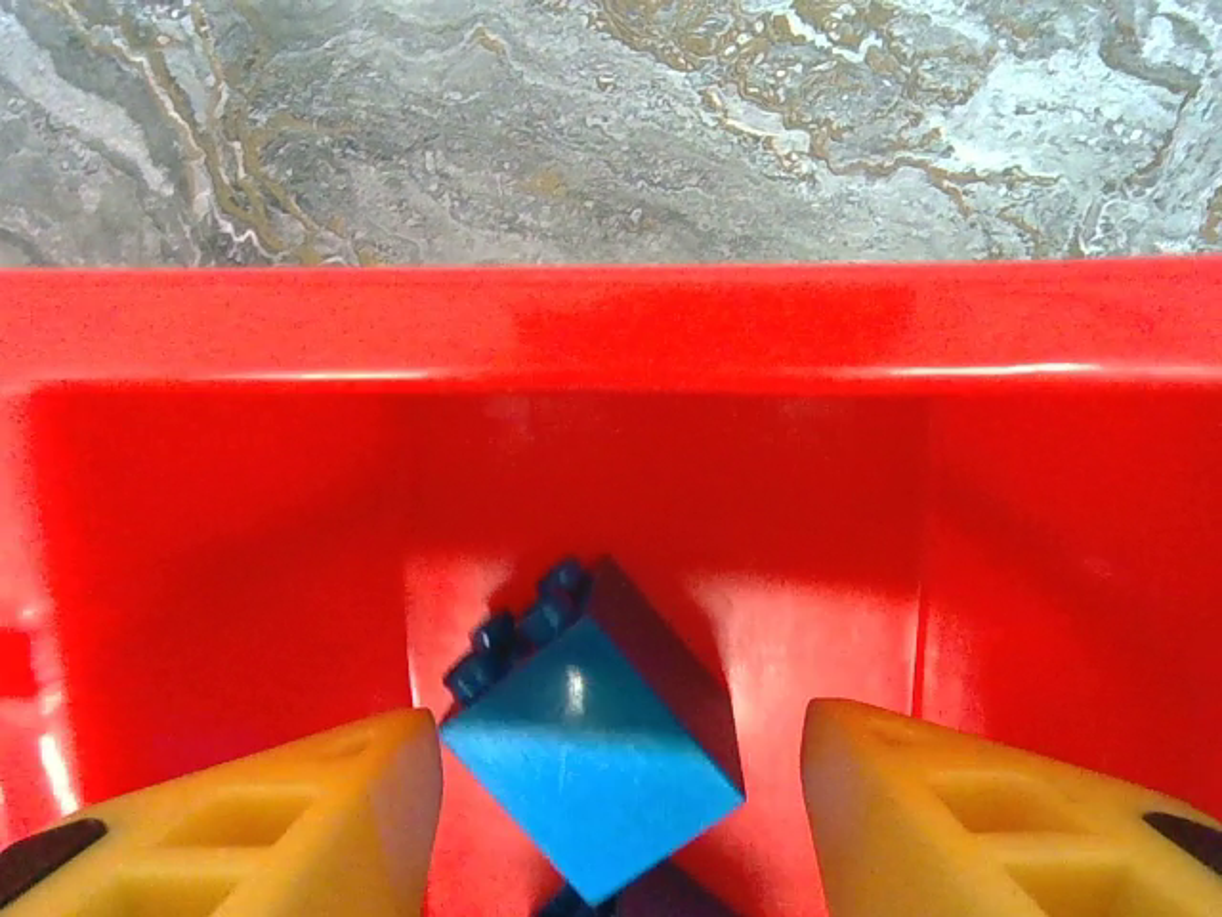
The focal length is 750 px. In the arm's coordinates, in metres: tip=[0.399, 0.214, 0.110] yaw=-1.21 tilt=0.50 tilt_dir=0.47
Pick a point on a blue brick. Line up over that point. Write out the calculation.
Blue brick: at (600, 744)
Where the gripper would land: (632, 680)
Offset right in the picture ≈ -0.005 m
Offset up in the picture ≈ -0.010 m
Picture right, in the arm's axes = (cos(yaw), sin(yaw)) = (cos(-1.21), sin(-1.21)) = (0.353, -0.936)
Picture up, in the arm's axes = (-sin(yaw), cos(yaw)) = (0.936, 0.353)
Move = offset right × picture right + offset up × picture up = -0.005 × (0.353, -0.936) + (-0.010) × (0.936, 0.353) = (-0.011, 0.001) m
New position = tip + move = (0.399, 0.214) + (-0.011, 0.001) = (0.388, 0.215) m
Length of the move = √((-0.011)² + 0.001²) = 0.011 m
Lined up before the move (within 0.02 m)? 0.011 < 0.02, so yes
